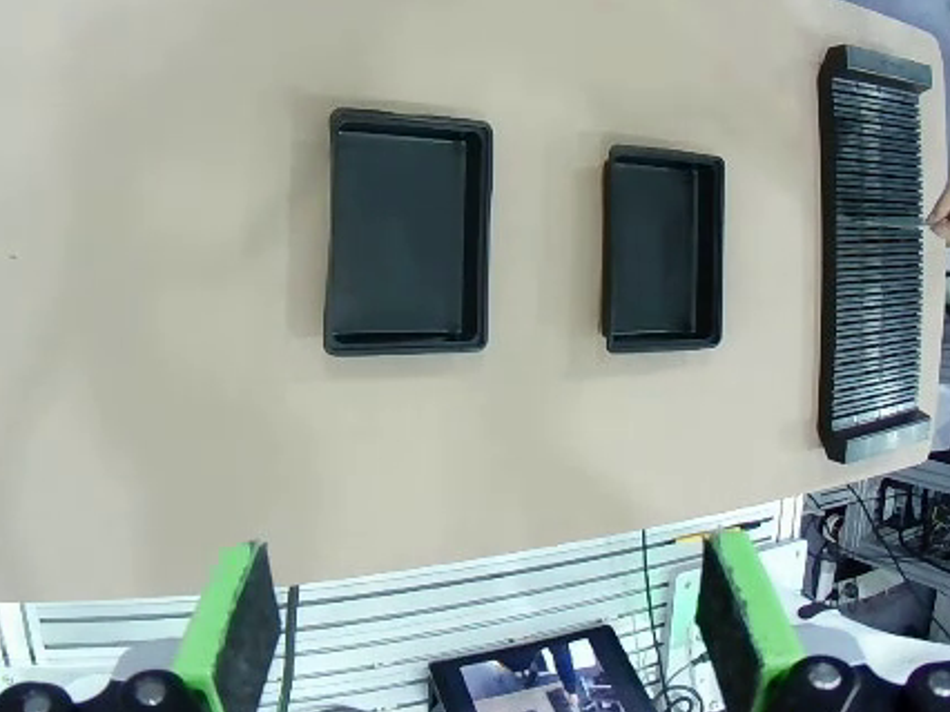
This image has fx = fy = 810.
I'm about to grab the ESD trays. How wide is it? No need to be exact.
Approx. 13cm.

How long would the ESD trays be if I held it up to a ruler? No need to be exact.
Approx. 19cm.

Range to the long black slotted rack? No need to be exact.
Approx. 89cm.

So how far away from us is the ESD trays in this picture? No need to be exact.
Approx. 66cm.

